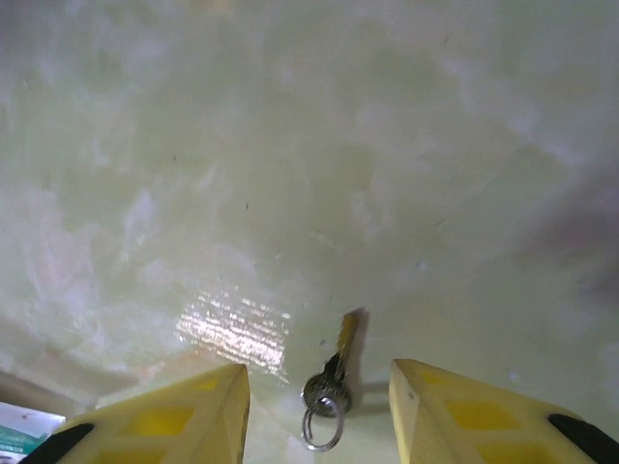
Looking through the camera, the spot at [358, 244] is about 12 centimetres away.
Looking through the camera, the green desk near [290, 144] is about 12 centimetres away.
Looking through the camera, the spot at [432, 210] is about 11 centimetres away.
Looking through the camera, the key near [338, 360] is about 12 centimetres away.
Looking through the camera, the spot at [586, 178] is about 10 centimetres away.
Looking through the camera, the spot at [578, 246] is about 10 centimetres away.
